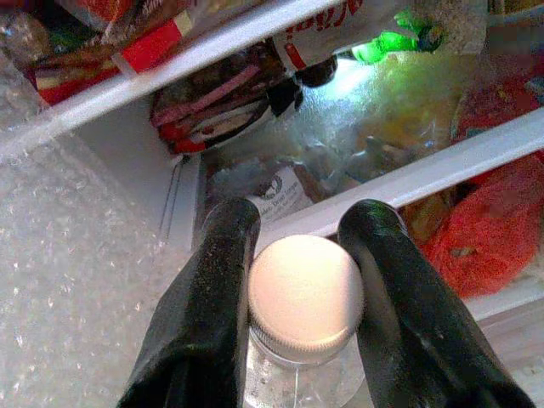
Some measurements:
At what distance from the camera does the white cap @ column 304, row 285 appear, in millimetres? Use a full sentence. From the viewpoint of this photo, the white cap @ column 304, row 285 is 78 mm away.
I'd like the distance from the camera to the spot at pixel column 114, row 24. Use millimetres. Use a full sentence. The camera is separated from the spot at pixel column 114, row 24 by 173 mm.
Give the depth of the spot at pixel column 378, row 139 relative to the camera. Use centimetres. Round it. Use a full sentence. The spot at pixel column 378, row 139 has a depth from the camera of 46 cm.
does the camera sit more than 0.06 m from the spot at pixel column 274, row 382 yes
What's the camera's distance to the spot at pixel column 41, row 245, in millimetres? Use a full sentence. The spot at pixel column 41, row 245 appears at a camera distance of 170 mm.
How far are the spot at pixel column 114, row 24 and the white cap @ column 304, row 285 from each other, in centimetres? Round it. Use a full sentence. The distance of the spot at pixel column 114, row 24 from the white cap @ column 304, row 285 is about 17 cm.
